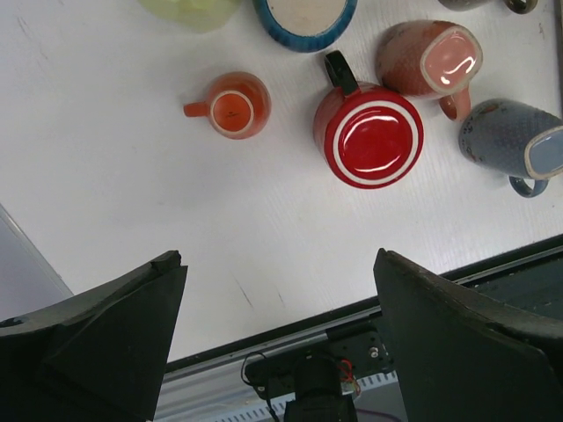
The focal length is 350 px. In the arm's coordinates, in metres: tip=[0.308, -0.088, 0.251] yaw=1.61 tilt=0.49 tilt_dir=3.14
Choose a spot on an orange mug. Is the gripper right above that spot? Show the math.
Orange mug: at (237, 105)
Going straight down, the gripper lands at: (278, 147)
Offset right in the image ~ -0.034 m
Offset up in the image ~ 0.048 m
Image right, in the arm's axes = (cos(yaw), sin(yaw)) = (cos(1.61), sin(1.61)) = (-0.039, 0.999)
Image up, in the arm's axes = (-sin(yaw), cos(yaw)) = (-0.999, -0.039)
Move = offset right * image right + offset up * image up = -0.034 * (-0.039, 0.999) + 0.048 * (-0.999, -0.039) = (-0.047, -0.036) m
Goal = tip + move = (0.308, -0.088) + (-0.047, -0.036) = (0.261, -0.124) m
Distance to move = sqrt((-0.047)**2 + (-0.036)**2) = 0.059 m
Lined up (within 0.02 m)? 0.059 >= 0.02, so no
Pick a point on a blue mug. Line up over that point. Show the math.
Blue mug: at (303, 25)
Going straight down, the gripper lands at: (278, 147)
Offset right in the image ~ 0.021 m
Offset up in the image ~ 0.107 m
Image right, in the arm's axes = (cos(yaw), sin(yaw)) = (cos(1.61), sin(1.61)) = (-0.039, 0.999)
Image up, in the arm's axes = (-sin(yaw), cos(yaw)) = (-0.999, -0.039)
Move = offset right * image right + offset up * image up = 0.021 * (-0.039, 0.999) + 0.107 * (-0.999, -0.039) = (-0.108, 0.017) m
Goal = tip + move = (0.308, -0.088) + (-0.108, 0.017) = (0.200, -0.071) m
Distance to move = sqrt((-0.108)**2 + 0.017**2) = 0.109 m
Lined up already (within 0.02 m)? 0.109 >= 0.02, so no
